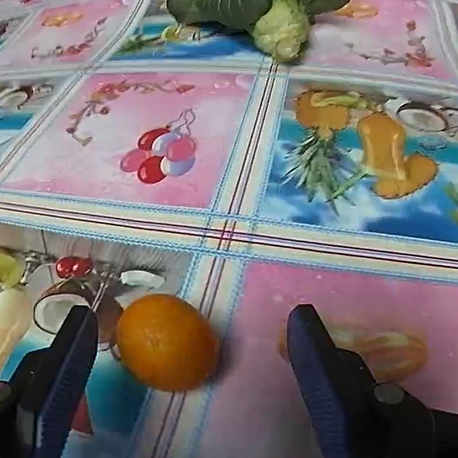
The true width of the small orange at (167, 344) is 0.03 m.
